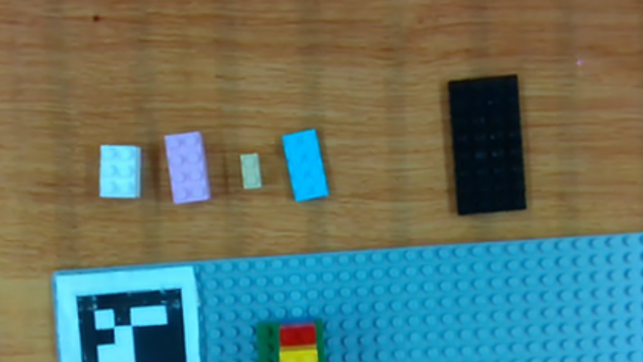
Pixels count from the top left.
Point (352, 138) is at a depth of 329 mm.
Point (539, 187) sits 331 mm from the camera.
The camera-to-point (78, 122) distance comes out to 327 mm.
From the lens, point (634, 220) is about 332 mm away.
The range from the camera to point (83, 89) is 327 mm.
